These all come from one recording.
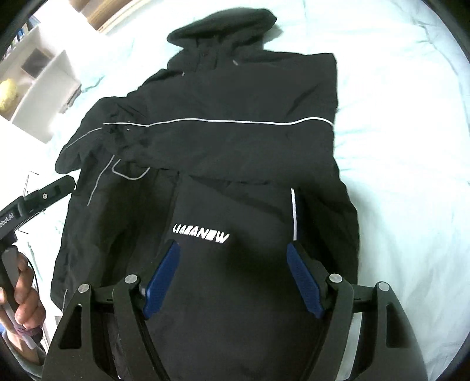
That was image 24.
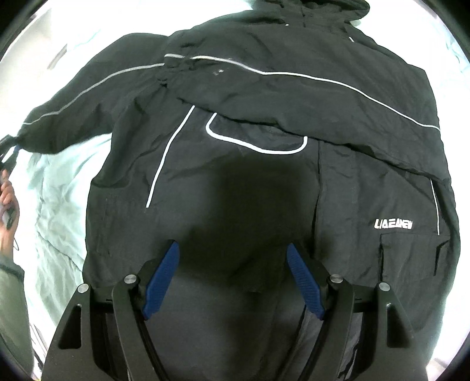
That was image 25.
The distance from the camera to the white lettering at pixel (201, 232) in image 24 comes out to twenty-two centimetres.
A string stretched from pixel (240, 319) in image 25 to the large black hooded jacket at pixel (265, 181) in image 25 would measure thirteen centimetres.
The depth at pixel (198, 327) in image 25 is fourteen centimetres.
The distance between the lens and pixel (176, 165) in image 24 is twenty-six centimetres.
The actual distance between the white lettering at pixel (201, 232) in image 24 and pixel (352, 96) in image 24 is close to twenty-nine centimetres.
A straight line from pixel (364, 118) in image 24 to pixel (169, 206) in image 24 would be thirty centimetres long.
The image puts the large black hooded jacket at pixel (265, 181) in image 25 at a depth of seventeen centimetres.
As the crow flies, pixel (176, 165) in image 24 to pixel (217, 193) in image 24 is eight centimetres.
